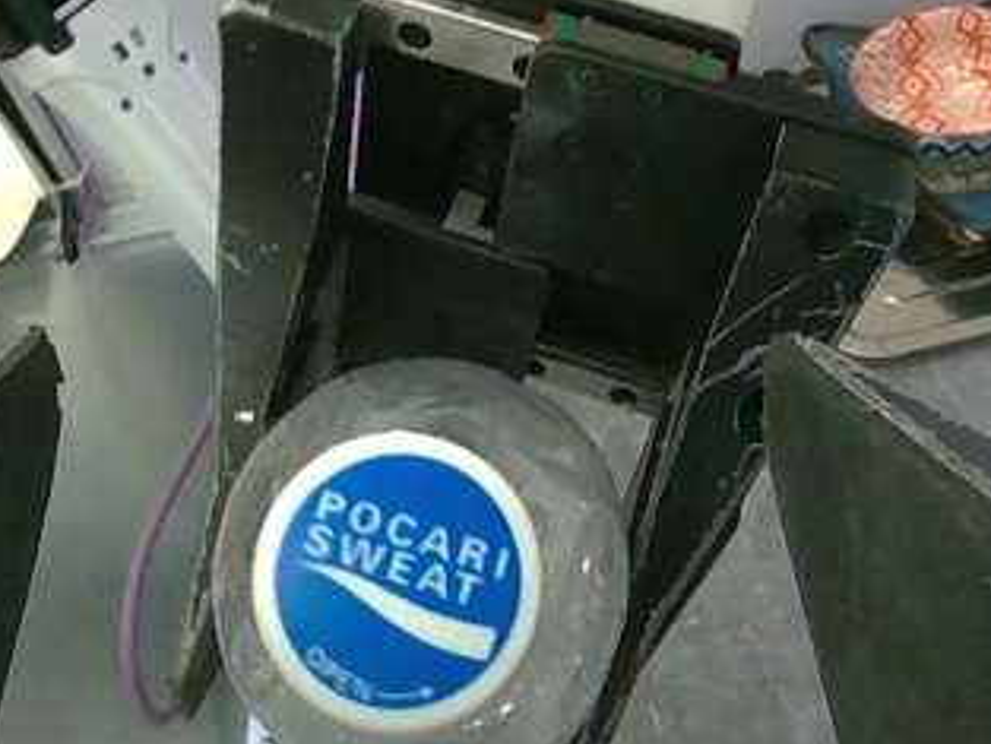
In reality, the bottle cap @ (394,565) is twenty-nine millimetres wide.
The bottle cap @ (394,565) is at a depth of one hundred twenty-three millimetres.
